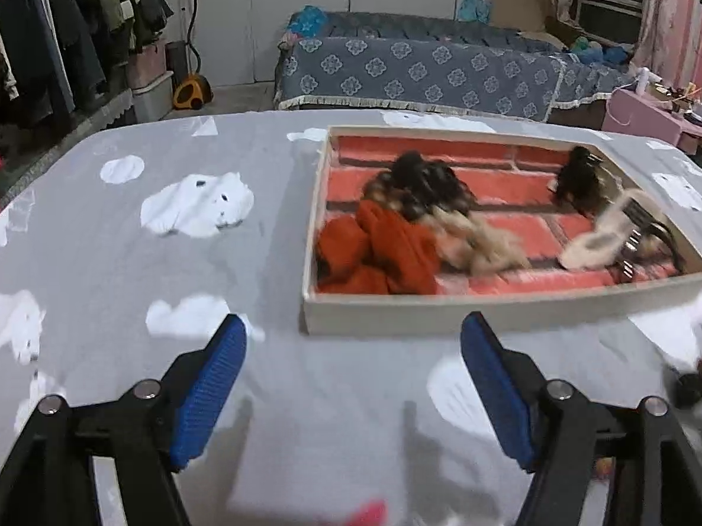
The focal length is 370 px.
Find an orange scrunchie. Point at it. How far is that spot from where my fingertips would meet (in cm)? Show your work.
Where the fingertips would meet: pixel (350, 314), depth ~ 13.1 cm
Orange scrunchie: pixel (372, 251), depth ~ 20.6 cm
Forward = object depth - fingertip depth = 20.6 - 13.1 = 7.5 cm
Right of the fingertips ~ 1.2 cm
Down from the fingertips ~ -1.7 cm
Straight-line distance = sqrt(forward**2 + right**2 + down**2) = sqrt(7.5**2 + 1.2**2 + (-1.7)**2) = 7.8 cm
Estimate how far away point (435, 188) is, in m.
0.275
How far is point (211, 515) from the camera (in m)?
0.112
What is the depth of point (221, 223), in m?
0.283
